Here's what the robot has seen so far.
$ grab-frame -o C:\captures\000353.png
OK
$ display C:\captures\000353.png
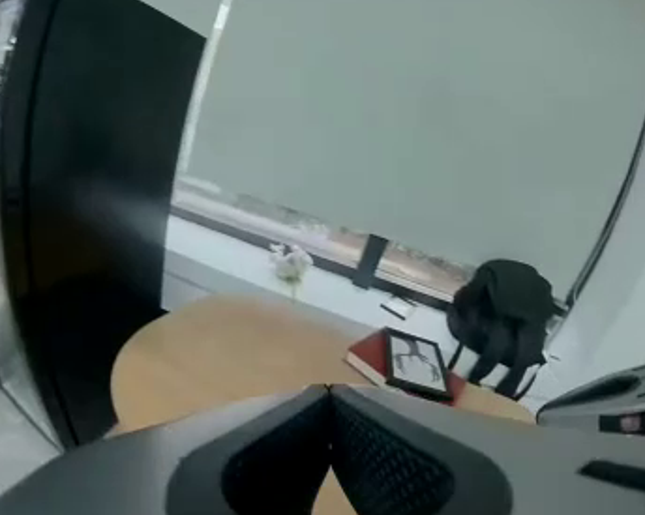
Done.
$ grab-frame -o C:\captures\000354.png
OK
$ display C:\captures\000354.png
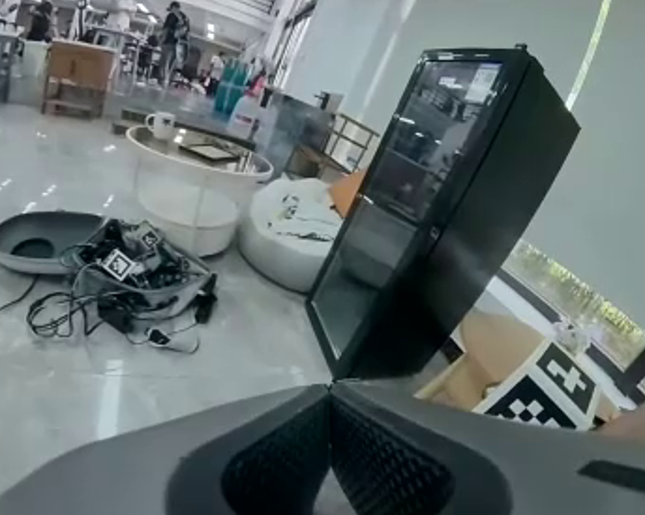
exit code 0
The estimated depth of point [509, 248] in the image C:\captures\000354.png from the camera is 78.6cm.
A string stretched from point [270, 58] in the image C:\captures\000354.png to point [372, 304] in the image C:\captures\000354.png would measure 720.4cm.
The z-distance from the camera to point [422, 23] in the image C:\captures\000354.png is 181.7cm.
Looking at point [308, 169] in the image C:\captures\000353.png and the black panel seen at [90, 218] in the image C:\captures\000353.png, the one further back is point [308, 169] in the image C:\captures\000353.png.
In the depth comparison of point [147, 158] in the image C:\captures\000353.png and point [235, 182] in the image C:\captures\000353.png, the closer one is point [147, 158] in the image C:\captures\000353.png.
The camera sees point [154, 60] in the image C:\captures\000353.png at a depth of 41.1cm.
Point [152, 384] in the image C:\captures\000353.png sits 40.9cm from the camera.
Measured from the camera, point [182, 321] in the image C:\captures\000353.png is 57.5cm away.
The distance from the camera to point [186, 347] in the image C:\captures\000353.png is 51.3cm.
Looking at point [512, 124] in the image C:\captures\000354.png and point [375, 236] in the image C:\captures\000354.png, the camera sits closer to point [512, 124] in the image C:\captures\000354.png.
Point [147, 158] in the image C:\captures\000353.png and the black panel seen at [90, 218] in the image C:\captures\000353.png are 16.5cm apart.
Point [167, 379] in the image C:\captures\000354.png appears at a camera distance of 66.9cm.
